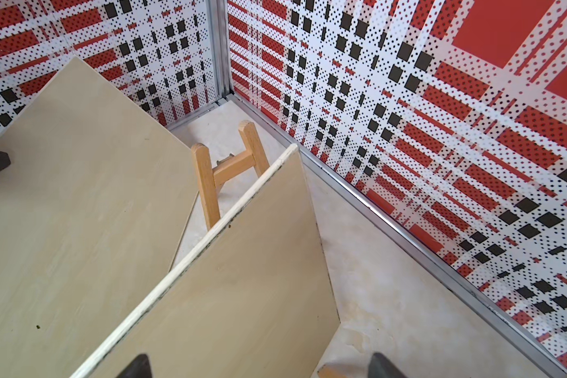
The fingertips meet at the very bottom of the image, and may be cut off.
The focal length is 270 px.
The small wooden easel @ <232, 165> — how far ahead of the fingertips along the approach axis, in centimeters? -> 29.0 centimeters
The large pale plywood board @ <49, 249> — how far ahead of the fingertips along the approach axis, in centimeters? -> 26.5 centimeters
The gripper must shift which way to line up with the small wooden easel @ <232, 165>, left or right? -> left
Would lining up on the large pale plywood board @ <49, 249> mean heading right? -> no
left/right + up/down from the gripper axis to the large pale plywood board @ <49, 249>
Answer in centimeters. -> left 29.9 centimeters, down 12.4 centimeters
